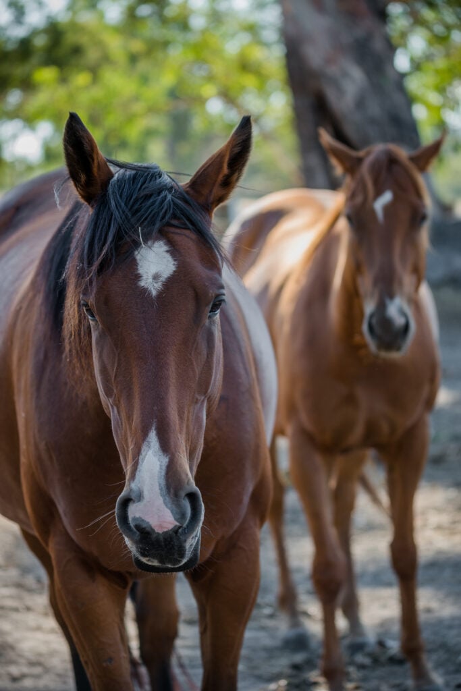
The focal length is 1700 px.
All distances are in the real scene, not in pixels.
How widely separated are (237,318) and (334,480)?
4.74 m

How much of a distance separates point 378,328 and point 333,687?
1.77m

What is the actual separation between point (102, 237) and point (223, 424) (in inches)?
39.6

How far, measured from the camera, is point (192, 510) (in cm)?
397

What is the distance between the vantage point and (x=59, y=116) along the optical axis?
2908cm

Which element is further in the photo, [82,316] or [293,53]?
[293,53]

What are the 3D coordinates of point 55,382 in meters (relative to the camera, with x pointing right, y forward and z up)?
(-0.54, 5.26, -0.11)

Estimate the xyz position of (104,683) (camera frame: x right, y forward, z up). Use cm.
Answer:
(-38, 510, -101)

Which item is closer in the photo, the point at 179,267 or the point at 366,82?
the point at 179,267

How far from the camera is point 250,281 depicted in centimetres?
1159

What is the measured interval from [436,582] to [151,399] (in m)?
6.55

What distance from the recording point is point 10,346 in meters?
6.13

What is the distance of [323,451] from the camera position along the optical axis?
885cm

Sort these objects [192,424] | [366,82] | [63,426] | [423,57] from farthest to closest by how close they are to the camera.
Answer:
[423,57] > [366,82] > [63,426] > [192,424]

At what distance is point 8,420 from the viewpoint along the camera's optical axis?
240 inches

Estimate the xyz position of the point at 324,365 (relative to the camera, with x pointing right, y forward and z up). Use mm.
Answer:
(484, 8758, -103)

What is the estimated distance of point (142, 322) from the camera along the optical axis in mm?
4180

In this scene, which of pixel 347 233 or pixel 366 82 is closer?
pixel 347 233

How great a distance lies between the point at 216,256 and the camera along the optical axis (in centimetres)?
464

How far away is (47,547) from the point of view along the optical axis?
5.55m

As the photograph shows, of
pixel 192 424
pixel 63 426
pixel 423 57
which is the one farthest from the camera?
pixel 423 57

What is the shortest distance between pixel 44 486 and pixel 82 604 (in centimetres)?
43

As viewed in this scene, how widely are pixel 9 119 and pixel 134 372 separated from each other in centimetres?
2984
